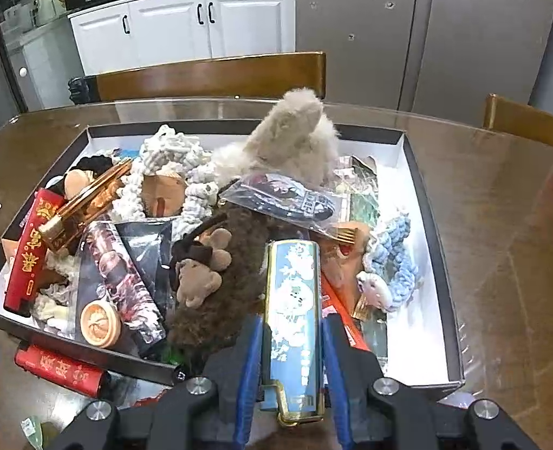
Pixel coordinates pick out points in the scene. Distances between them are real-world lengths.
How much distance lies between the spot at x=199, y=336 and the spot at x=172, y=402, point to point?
Taking depth into account, the spot at x=199, y=336 and the spot at x=172, y=402 are 56 millimeters apart.
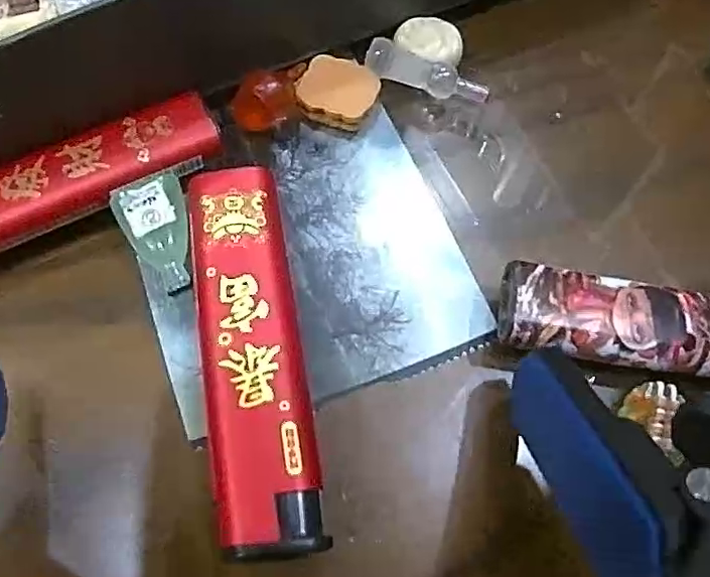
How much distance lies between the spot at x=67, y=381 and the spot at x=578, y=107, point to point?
Taking depth into account, the spot at x=67, y=381 and the spot at x=578, y=107 are 148 millimeters apart.
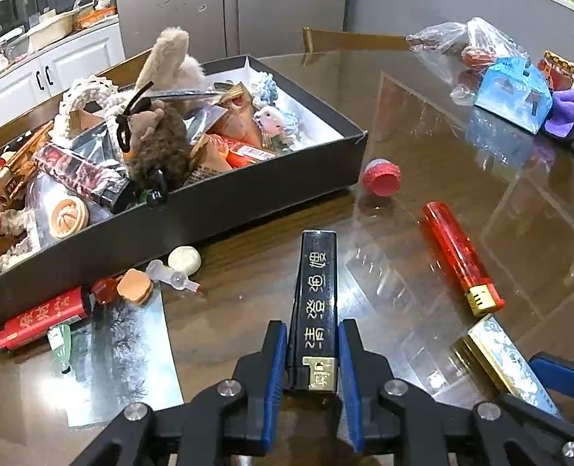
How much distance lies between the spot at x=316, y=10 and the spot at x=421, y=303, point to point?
Taking depth into account, the spot at x=316, y=10 and the spot at x=421, y=303 are 1293 millimeters apart.
